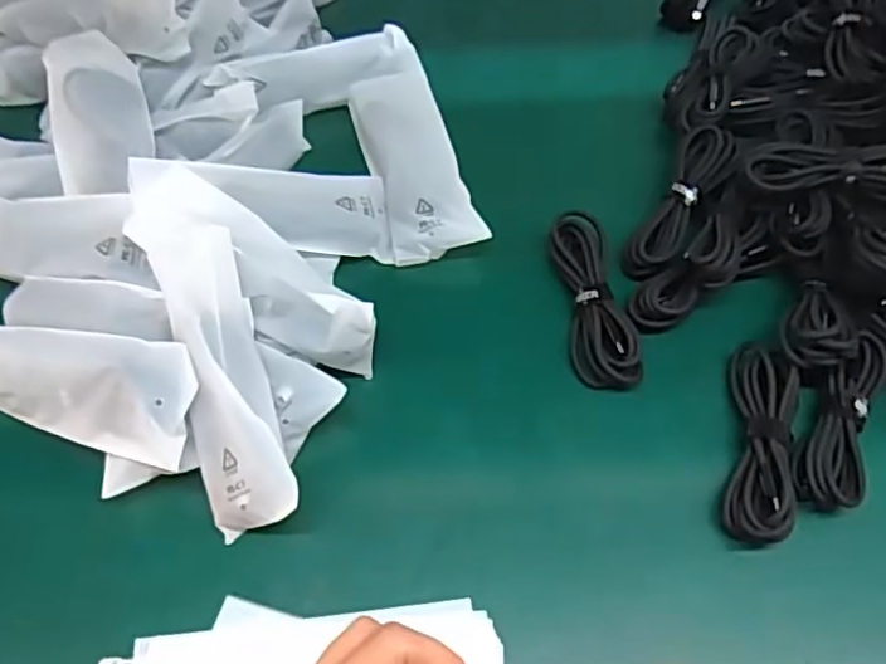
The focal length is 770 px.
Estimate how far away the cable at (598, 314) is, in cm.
46.0
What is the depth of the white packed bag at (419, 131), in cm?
51.5
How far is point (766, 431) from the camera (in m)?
0.40
